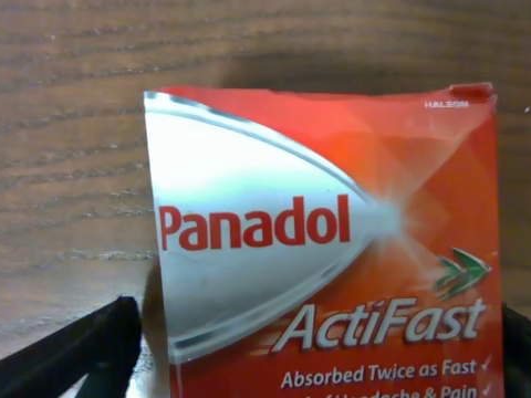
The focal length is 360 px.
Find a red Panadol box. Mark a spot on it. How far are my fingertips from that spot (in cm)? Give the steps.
Where the fingertips would meet: pixel (307, 329), depth ≈ 9.5 cm
Red Panadol box: pixel (323, 243), depth ≈ 6.8 cm
Forward = object depth - fingertip depth = 6.8 - 9.5 = -2.7 cm
Right of the fingertips ≈ 0.3 cm
Down from the fingertips ≈ -2.6 cm
Total distance = √(forward² + right² + down²) = √((-2.7)² + 0.3² + (-2.6)²) = 3.8 cm
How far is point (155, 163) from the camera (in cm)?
6.8
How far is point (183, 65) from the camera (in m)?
0.102
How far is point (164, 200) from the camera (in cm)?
6.8
